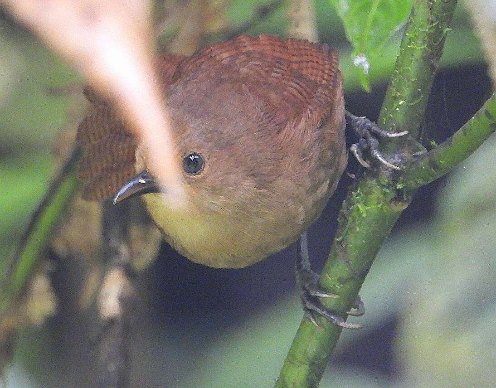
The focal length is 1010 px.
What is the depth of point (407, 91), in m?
0.24
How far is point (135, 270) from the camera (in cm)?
30.1
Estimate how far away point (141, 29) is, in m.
0.26
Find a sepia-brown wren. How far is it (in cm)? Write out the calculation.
Location: (232, 148)
Endpoints: (85, 198), (343, 100)
Size in pixels = sqrt((343 - 85)^2 + (198 - 100)^2) = 276 px
Actual size ≈ 7.2 cm
Distance from the camera = focal length * actual size / size in pixels = 1010 * 7.2 / 276 = 26.3 cm
